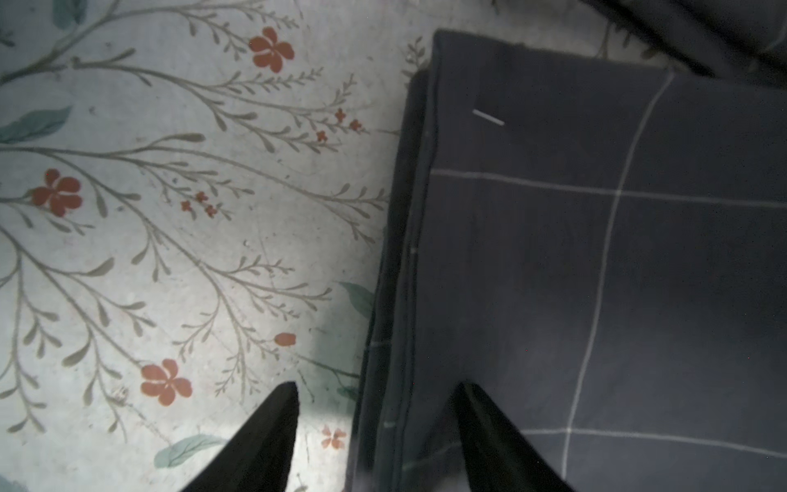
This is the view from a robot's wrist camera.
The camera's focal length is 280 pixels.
Input: distance gripper fingertips→the dark checked folded pillowcase at [597, 255]?
Output: Around 86 mm.
